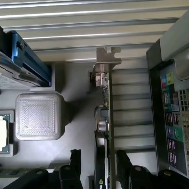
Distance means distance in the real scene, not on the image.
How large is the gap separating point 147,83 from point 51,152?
178mm

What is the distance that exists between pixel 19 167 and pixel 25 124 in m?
0.17

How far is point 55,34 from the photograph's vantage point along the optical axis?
24.9cm

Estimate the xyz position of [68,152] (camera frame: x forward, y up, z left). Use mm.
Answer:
(226, -86, 38)

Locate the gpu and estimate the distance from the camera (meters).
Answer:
[104,130], 0.160 meters

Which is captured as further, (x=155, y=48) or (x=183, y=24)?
(x=155, y=48)

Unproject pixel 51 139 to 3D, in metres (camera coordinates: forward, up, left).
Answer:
(0.091, -0.027, 0.026)

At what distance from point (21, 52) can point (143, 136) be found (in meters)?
0.20

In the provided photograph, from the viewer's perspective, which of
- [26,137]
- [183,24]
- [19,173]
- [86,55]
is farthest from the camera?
[86,55]

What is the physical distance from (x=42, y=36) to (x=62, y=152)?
7.31 inches

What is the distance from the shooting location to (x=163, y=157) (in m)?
0.22

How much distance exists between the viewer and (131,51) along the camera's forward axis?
9.78 inches

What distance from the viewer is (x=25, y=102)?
91 mm

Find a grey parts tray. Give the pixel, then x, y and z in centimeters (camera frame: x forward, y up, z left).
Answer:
(75, 83), at (23.7, 1.7, 2.9)

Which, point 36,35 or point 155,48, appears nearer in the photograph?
point 155,48

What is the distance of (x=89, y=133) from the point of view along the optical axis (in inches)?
9.07

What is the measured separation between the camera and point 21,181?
80mm

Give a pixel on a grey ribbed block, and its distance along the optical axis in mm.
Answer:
[37, 116], 90 mm

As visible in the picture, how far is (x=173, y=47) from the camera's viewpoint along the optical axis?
0.555 feet

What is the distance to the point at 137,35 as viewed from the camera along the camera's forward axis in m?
0.25
